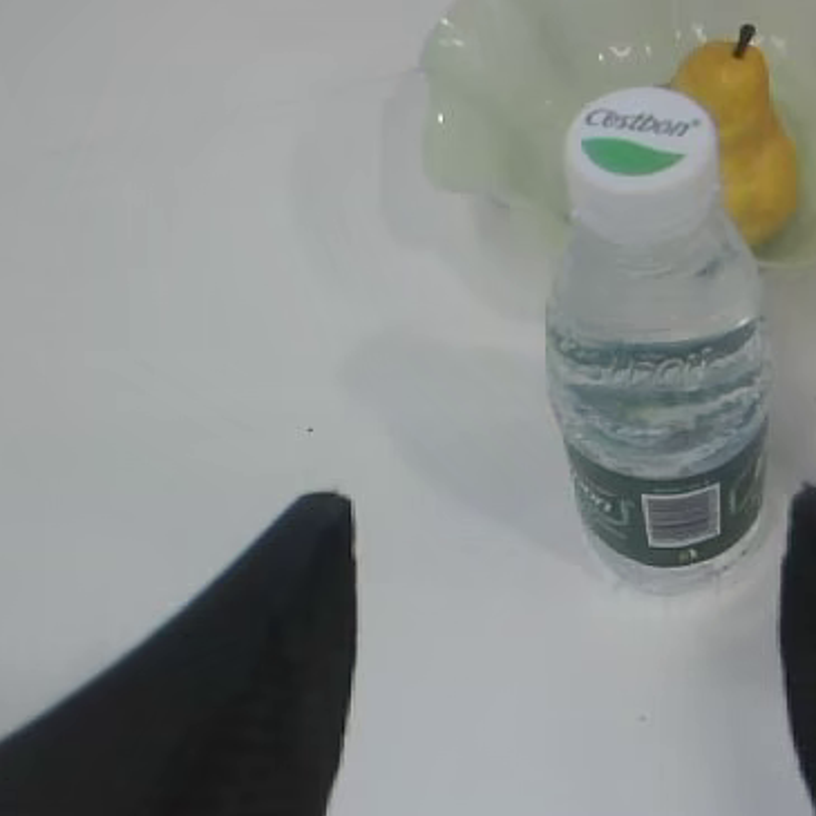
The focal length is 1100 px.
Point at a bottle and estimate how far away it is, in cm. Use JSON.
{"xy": [658, 347], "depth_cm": 25.3}
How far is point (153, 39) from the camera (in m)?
0.572
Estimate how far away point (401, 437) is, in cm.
40.1
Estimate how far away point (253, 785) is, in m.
0.084
